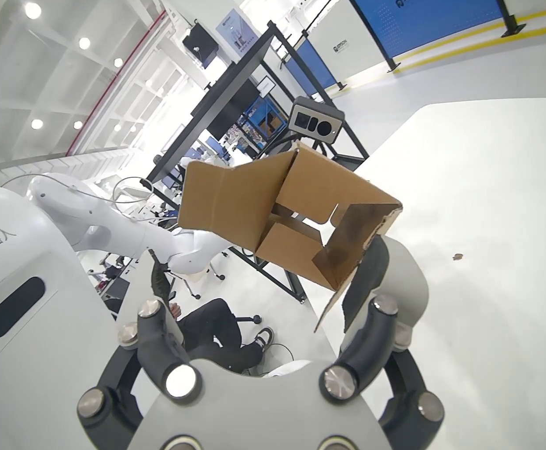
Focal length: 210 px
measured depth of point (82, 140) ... 162.8 in
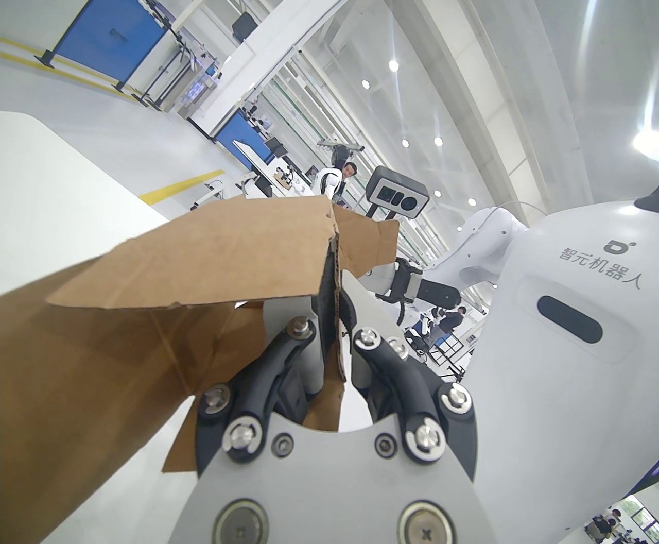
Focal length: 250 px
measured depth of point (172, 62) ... 145.4 in
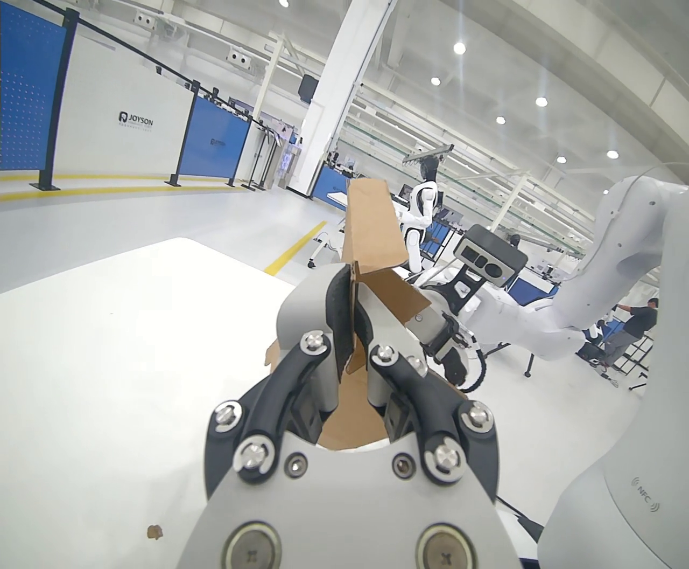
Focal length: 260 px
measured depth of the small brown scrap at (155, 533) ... 8.0 in
